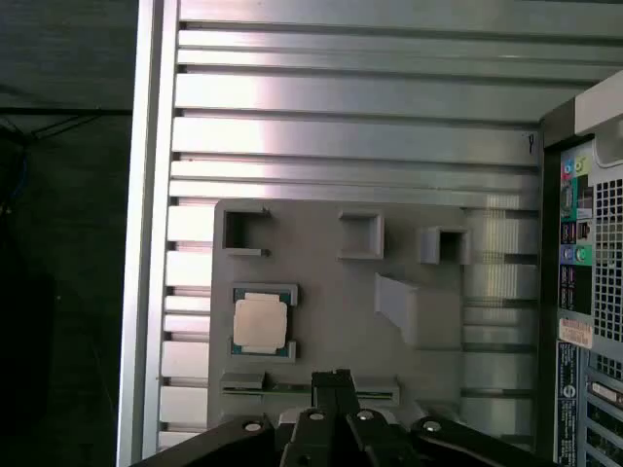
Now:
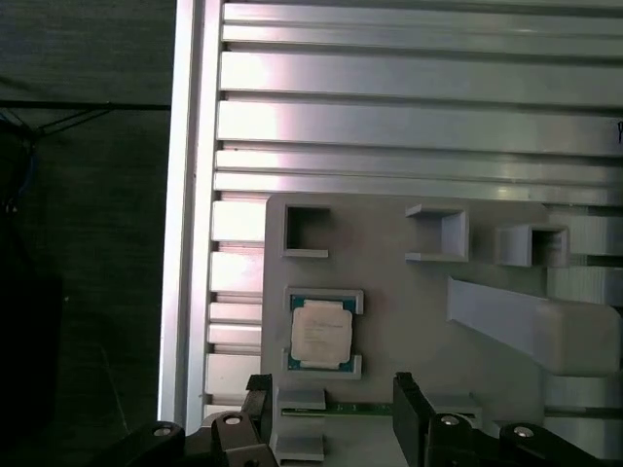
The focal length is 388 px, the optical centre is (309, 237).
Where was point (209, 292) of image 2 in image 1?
[165, 286]
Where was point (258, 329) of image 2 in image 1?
[208, 319]
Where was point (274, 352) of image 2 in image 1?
[220, 339]
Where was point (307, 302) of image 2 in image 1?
[247, 294]
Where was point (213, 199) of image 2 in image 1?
[169, 205]
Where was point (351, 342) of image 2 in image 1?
[286, 330]
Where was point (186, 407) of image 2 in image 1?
[144, 390]
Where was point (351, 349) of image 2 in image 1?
[287, 336]
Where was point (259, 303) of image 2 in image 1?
[209, 296]
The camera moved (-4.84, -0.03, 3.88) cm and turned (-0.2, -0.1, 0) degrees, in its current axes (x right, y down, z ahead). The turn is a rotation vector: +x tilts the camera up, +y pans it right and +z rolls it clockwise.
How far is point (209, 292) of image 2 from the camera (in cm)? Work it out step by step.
Same point in image 1: (165, 286)
Lens distortion: small
With the camera's turn undone = (165, 286) rotated by (0.2, 0.1, 0) degrees = (166, 285)
Shift in x = 166 - 209 = -43 px
Pixels from centre = 166 - 309 = -143 px
Depth = (focal length * move right - pixels from centre * move ahead) / shift = (388 * (-4.84) - (-143) * 3.88) / (-43) = (-1877.92 - (-554.84)) / (-43) = -1323.08 / (-43) = 30.8 cm
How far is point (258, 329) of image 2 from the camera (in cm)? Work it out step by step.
Same point in image 1: (208, 319)
Lens distortion: small
With the camera's turn undone = (208, 319) rotated by (0.2, 0.1, 0) degrees = (209, 318)
Shift in x = 209 - 258 = -49 px
Pixels from centre = 209 - 309 = -100 px
Depth = (focal length * move right - pixels from centre * move ahead) / shift = (388 * (-4.84) - (-100) * 3.88) / (-49) = (-1877.92 - (-388)) / (-49) = -1489.92 / (-49) = 30.4 cm
